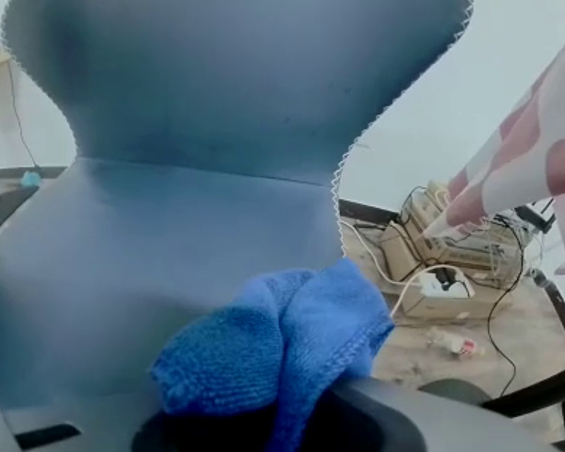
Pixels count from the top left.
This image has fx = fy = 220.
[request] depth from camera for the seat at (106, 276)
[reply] 13.3cm
